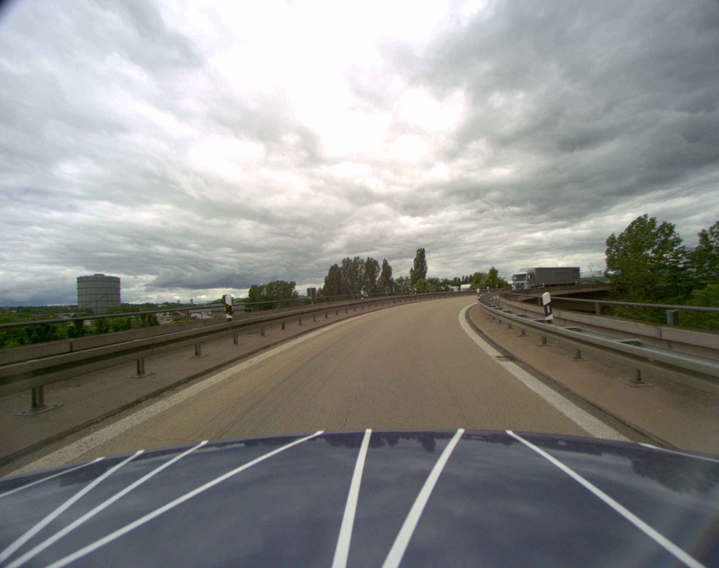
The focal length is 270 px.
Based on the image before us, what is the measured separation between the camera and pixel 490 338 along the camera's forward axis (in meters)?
8.23

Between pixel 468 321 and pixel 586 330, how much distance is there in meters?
6.38

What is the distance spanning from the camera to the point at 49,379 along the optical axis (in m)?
3.30

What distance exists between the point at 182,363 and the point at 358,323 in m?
7.77

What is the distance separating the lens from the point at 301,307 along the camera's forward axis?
44.5 feet

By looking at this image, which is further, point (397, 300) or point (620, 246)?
point (620, 246)

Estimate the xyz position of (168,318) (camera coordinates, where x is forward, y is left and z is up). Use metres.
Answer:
(6.60, 4.48, -0.82)

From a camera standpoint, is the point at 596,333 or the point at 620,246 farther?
the point at 620,246

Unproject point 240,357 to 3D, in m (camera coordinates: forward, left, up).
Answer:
(6.52, 2.79, -1.74)

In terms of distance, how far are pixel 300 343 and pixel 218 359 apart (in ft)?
8.14

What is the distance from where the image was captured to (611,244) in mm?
46837

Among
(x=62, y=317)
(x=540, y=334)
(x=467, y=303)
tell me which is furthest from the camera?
(x=62, y=317)

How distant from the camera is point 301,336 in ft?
30.3

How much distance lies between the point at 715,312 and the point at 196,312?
45937 mm

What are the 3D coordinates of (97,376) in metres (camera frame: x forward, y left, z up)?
(3.79, 3.53, -1.25)

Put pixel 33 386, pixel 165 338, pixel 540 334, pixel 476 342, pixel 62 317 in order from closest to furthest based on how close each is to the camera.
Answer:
pixel 33 386 < pixel 540 334 < pixel 165 338 < pixel 476 342 < pixel 62 317

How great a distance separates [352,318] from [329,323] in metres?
2.38

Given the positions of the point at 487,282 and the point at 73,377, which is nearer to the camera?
the point at 73,377

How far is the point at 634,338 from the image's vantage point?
4.68 m

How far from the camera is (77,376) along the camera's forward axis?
11.9 ft

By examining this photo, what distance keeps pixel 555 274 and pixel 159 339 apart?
178 ft

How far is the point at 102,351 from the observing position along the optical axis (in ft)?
16.7

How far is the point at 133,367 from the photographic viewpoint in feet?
14.0
